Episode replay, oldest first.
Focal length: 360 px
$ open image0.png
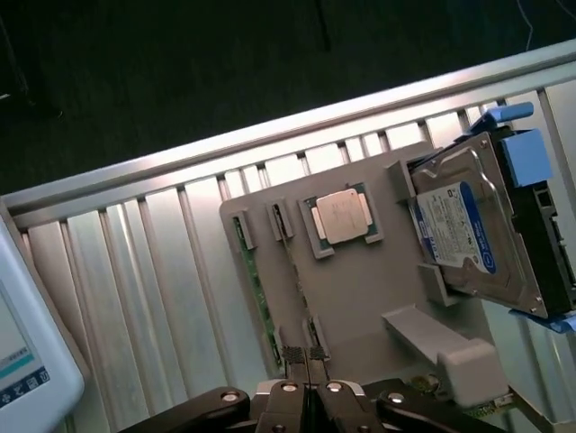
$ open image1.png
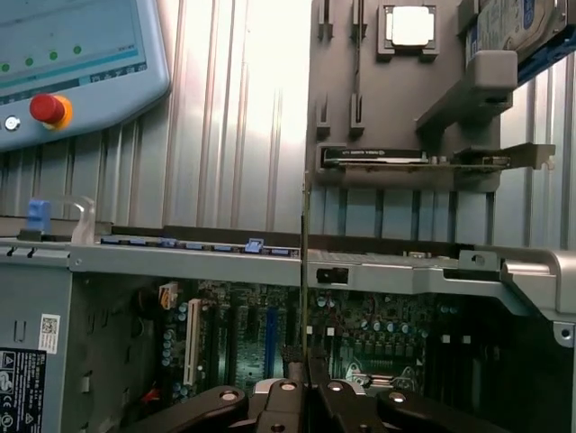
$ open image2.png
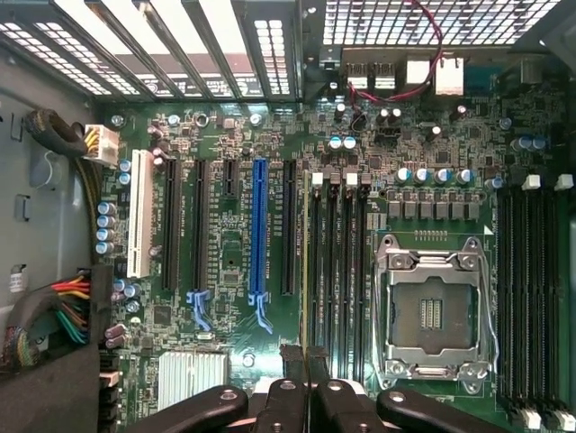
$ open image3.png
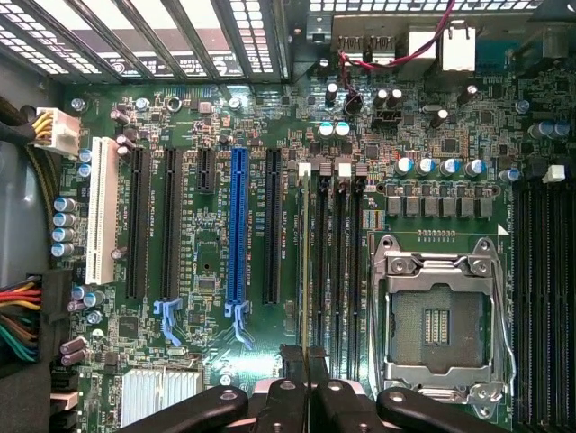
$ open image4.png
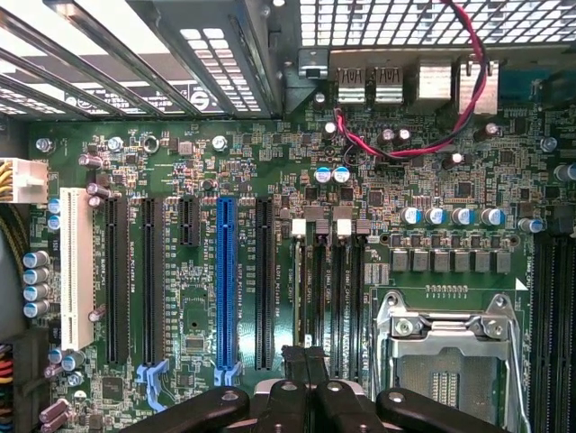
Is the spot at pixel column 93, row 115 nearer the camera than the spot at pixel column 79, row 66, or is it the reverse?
Looks like the spot at pixel column 79, row 66.
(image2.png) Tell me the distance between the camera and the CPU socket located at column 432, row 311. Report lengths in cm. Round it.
I'd estimate 23 cm.
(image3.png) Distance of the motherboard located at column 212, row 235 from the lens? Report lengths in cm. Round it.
22 cm.
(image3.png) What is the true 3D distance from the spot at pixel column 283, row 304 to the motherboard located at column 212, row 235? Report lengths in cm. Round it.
Straight line: 6 cm.
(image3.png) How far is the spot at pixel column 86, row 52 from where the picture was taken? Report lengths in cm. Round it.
19 cm from the camera.
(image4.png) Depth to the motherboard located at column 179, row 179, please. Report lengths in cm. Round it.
Approximately 20 cm.
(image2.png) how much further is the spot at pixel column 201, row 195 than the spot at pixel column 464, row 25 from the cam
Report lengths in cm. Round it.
Around 5 cm deeper.
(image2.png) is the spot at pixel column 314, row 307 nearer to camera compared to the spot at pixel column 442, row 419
nope
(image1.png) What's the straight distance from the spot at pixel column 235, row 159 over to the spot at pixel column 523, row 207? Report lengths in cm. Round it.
It's about 32 cm.
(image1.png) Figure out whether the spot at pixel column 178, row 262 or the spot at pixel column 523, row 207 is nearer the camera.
The spot at pixel column 178, row 262, I think.
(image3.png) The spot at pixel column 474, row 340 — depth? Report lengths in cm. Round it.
Roughly 20 cm from the viewpoint.
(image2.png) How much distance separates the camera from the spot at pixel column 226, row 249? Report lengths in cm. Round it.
24 cm, roughly.
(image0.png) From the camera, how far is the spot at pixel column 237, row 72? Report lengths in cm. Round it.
Maybe 120 cm.
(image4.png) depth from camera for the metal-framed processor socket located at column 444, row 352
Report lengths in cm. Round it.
Its depth is about 19 cm.
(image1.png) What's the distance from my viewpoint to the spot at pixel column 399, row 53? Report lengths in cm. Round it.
Maybe 38 cm.
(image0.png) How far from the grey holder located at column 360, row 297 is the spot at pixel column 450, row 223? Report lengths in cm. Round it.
They're about 11 cm apart.
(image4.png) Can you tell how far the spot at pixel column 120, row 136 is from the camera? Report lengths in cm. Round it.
Approximately 20 cm.
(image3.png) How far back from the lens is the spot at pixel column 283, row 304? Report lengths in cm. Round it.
It's roughly 21 cm from the lens.
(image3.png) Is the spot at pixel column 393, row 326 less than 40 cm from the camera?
yep
